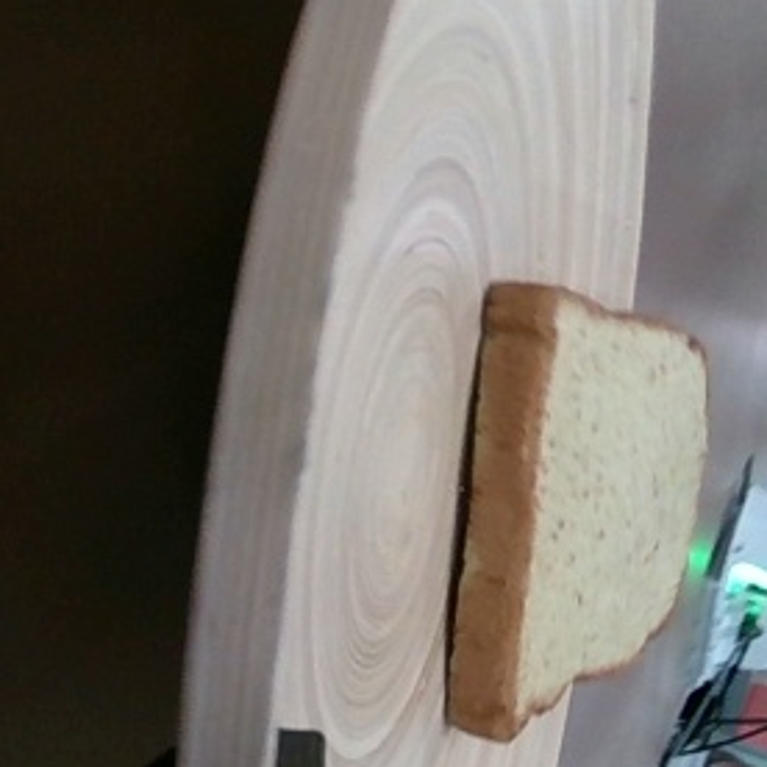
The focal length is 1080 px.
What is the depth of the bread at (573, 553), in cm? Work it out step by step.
Actual size ≈ 9.9 cm
Edges: (557, 703), (602, 306)
Apparent size = √((602 - 557)² + (703 - 306)²) = 400 px
Distance from the camera = focal length · actual size / apparent size = 1080 · 9.9 / 400 = 26.7 cm
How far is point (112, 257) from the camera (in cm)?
17.2
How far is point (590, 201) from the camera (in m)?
0.283
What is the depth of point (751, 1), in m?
0.577
